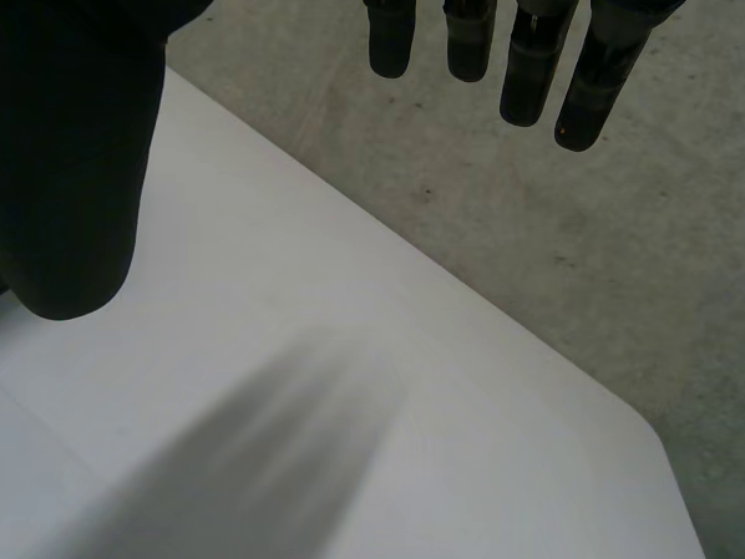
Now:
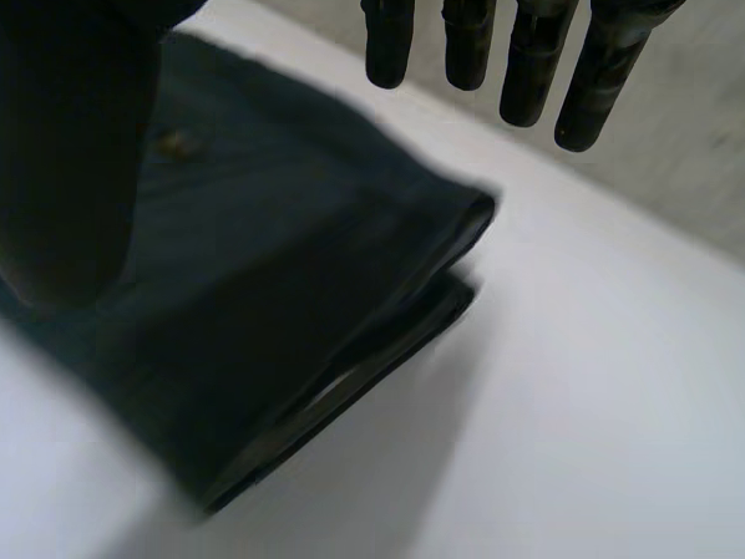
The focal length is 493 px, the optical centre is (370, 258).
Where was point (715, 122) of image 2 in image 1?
[600, 204]
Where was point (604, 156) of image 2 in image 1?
[515, 224]
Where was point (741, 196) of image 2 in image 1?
[621, 264]
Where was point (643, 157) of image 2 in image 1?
[545, 227]
